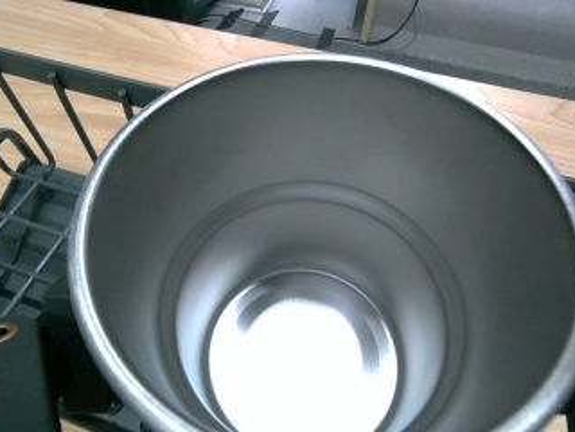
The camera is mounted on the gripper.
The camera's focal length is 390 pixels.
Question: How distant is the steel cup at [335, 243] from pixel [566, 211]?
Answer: Somewhere around 5.5 centimetres.

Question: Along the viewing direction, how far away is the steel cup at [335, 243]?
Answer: 10.4 centimetres from the camera.

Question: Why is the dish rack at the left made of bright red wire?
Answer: It isn't red; it's dark grey or black.

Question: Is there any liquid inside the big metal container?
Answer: No, it's empty.

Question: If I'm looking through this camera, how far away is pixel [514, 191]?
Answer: Depth: 6.6 centimetres.

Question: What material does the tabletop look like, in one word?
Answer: Wood

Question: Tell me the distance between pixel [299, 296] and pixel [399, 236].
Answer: My estimate is 3.3 centimetres.

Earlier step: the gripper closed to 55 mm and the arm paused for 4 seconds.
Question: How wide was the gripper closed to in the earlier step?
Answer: 55 mm

